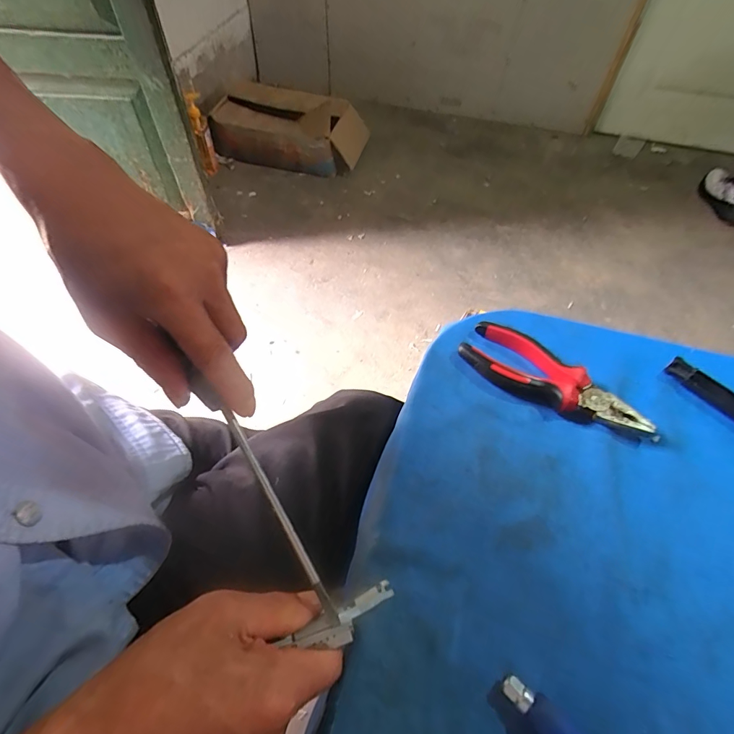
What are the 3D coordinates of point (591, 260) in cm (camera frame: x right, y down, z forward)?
(72.8, -34.6, 137.1)

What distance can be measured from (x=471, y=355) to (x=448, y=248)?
1131mm

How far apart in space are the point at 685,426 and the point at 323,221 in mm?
1405

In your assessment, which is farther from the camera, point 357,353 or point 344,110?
point 344,110

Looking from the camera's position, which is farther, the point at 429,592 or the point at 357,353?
the point at 357,353

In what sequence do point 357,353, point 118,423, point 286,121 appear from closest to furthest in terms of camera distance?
point 118,423 < point 357,353 < point 286,121

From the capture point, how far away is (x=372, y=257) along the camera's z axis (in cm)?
141.8

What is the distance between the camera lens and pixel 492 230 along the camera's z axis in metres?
1.465

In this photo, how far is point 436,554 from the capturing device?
0.935ft

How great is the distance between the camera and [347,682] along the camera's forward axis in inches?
9.66

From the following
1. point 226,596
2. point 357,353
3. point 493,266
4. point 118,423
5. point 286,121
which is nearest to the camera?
point 226,596

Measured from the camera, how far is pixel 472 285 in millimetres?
1368

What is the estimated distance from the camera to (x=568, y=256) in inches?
54.71

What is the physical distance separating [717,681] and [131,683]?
32.3cm

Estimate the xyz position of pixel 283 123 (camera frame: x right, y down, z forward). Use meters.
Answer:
(-0.324, -0.944, 1.642)

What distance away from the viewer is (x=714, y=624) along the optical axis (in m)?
0.265

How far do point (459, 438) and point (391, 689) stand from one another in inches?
6.64

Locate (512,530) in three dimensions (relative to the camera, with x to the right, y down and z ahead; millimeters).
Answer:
(102, 115, 297)

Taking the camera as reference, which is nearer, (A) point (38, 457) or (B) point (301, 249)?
(A) point (38, 457)

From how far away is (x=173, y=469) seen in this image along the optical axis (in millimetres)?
377

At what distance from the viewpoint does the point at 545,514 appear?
0.304 m

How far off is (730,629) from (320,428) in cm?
30.6

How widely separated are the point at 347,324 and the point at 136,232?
3.314 feet
